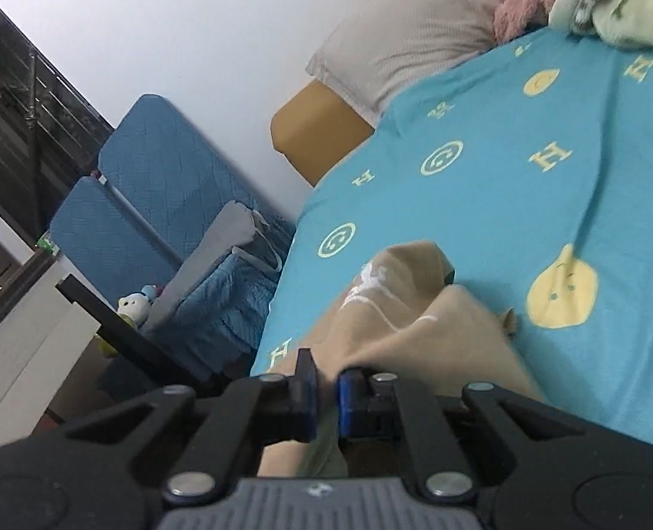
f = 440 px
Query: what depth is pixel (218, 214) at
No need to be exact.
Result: Estimated at 4 feet.
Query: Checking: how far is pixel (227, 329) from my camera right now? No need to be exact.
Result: Roughly 4 feet from the viewpoint.
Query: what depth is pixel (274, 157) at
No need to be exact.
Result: I'd estimate 4 feet.
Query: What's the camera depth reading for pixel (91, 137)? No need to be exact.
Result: That's 5 feet.
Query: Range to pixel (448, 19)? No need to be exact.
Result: Roughly 3 feet.
